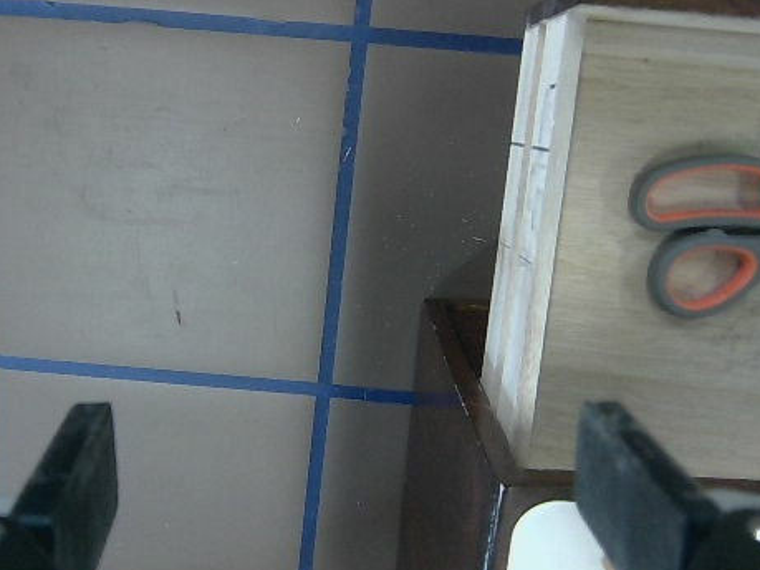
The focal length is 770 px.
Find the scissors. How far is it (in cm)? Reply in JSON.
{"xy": [734, 214], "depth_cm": 36.1}
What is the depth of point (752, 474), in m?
0.386
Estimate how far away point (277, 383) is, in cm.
52.5
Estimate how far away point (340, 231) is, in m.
0.497
